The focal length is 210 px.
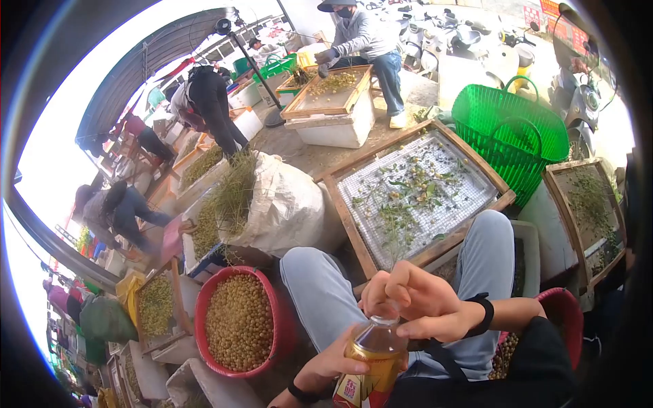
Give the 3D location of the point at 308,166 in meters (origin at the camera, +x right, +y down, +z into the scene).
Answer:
(-0.111, -0.264, 1.535)

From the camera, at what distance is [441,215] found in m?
0.566

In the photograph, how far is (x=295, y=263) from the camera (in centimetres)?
43.9

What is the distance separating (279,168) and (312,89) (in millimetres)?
1012

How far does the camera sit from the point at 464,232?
472 mm

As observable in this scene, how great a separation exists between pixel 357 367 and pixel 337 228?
2.151 ft

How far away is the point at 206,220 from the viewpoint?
1.115 meters

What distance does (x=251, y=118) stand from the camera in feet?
6.737

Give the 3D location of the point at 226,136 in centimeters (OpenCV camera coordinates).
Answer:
(-71.8, -48.4, 138.7)

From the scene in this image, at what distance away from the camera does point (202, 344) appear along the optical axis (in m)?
0.666

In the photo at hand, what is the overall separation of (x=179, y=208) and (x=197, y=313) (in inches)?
42.55

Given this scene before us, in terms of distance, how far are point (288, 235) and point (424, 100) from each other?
1714 mm

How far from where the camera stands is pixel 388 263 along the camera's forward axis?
0.532 m

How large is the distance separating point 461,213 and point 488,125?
0.925m

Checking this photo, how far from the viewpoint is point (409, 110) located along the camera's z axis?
1466 millimetres

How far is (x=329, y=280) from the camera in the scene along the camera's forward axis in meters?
0.419

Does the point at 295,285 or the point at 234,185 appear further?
the point at 234,185

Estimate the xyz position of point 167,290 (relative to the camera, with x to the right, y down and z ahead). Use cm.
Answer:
(-89.4, 51.1, 87.2)

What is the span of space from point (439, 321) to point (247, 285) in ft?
2.613
